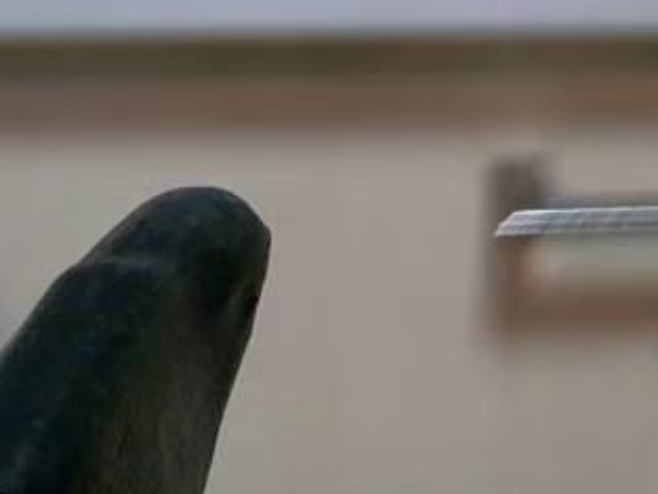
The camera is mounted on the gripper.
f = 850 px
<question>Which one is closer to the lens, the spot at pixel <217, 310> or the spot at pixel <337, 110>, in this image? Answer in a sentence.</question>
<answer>Of the spot at pixel <337, 110> and the spot at pixel <217, 310>, the one nearer the lens is the spot at pixel <217, 310>.</answer>
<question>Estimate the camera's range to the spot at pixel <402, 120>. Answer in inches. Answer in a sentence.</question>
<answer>From where the picture was taken, the spot at pixel <402, 120> is about 9.2 inches away.</answer>
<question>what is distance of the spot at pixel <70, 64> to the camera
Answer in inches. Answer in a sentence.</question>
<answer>The camera depth at the spot at pixel <70, 64> is 9.0 inches.</answer>
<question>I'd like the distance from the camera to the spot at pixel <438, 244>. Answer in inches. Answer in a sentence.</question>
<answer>The estimated depth of the spot at pixel <438, 244> from the camera is 10.2 inches.</answer>
